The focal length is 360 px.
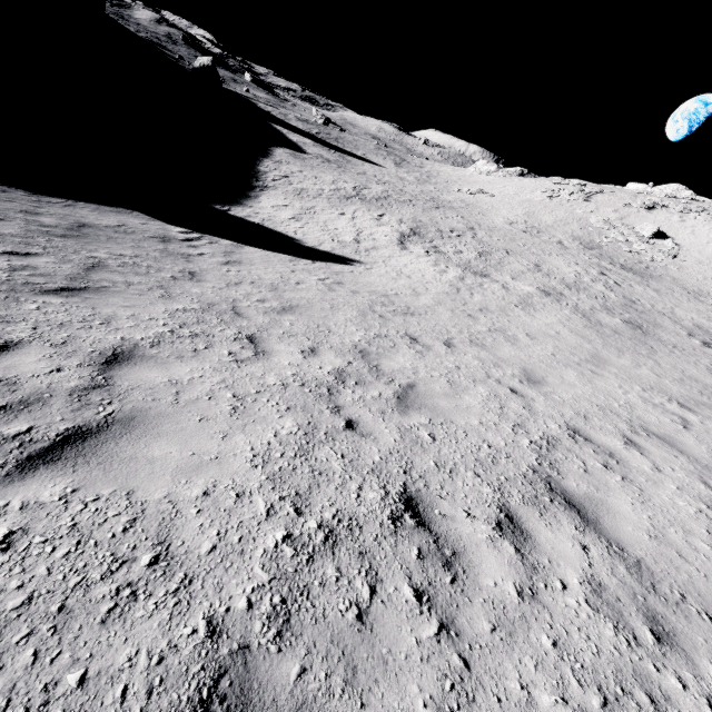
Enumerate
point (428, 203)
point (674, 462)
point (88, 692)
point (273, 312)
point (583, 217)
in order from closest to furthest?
point (88, 692), point (674, 462), point (273, 312), point (428, 203), point (583, 217)

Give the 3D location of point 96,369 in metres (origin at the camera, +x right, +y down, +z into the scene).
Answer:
(-3.00, 0.16, 4.11)

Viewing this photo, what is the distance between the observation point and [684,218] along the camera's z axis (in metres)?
41.0

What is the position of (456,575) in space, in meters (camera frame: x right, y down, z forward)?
(0.82, 1.80, 2.91)

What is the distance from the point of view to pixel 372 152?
63281mm

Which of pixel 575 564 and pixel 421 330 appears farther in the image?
pixel 421 330

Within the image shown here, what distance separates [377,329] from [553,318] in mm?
9116

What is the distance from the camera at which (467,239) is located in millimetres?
25719

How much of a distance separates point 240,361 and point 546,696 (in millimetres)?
4831

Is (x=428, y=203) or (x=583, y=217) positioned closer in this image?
(x=428, y=203)

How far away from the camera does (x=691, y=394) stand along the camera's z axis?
9.83m

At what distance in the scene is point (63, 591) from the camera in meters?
2.01

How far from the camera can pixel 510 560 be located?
127 inches

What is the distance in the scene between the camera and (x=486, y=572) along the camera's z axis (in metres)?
3.03

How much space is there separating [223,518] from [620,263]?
125 ft

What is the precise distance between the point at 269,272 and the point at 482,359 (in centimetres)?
727

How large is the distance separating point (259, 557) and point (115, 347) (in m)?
3.65

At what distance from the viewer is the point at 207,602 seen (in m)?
2.18

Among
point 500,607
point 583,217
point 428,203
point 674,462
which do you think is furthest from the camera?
point 583,217

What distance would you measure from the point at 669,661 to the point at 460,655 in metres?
1.80

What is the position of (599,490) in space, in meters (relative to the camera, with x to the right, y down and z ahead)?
(3.17, 1.75, 4.64)

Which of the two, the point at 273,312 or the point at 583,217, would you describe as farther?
the point at 583,217

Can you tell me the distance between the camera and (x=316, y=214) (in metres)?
24.1
